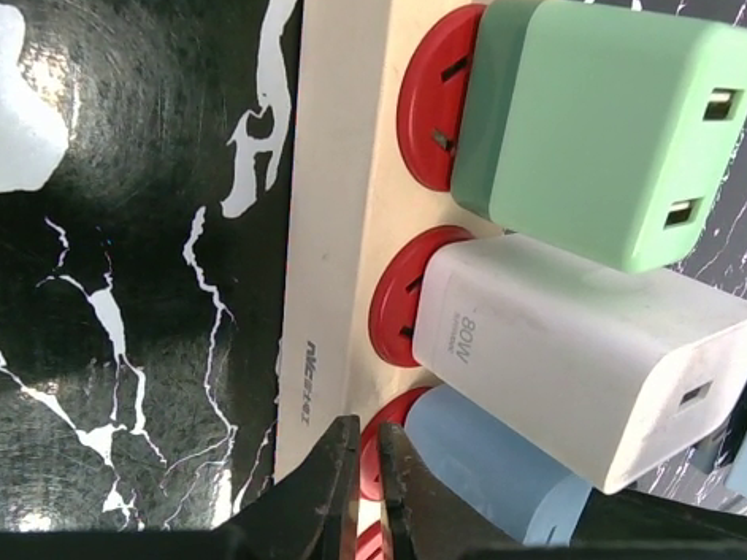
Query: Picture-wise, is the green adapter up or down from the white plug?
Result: up
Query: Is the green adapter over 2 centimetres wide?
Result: yes
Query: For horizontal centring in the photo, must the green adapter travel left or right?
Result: left
